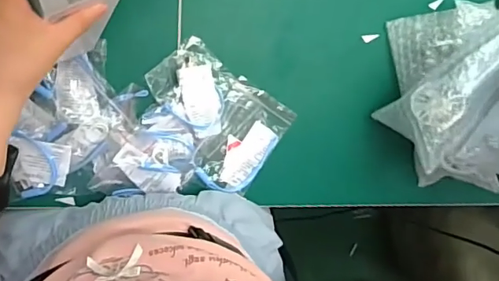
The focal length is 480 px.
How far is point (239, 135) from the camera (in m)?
0.558
